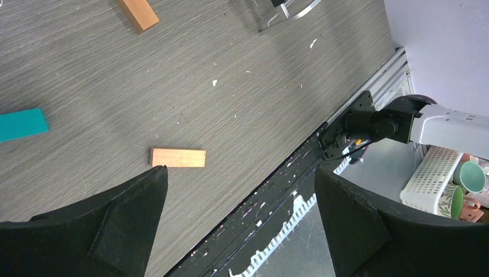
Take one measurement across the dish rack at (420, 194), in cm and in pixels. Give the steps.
Real size ≈ 9.9 cm
Edges: (415, 171), (446, 184)
Size in the image = √((446 − 415)² + (184 − 171)²) = 34 px
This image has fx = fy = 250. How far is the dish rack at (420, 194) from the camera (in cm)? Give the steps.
Distance from the camera = focal length × real size / size in the image = 250 × 9.9 / 34 = 72.8 cm
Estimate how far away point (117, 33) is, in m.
0.299
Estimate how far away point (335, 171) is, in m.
0.558
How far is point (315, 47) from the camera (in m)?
0.489
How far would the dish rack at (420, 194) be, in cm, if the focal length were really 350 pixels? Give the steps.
Distance from the camera = focal length × real size / size in the image = 350 × 9.9 / 34 = 101.9 cm
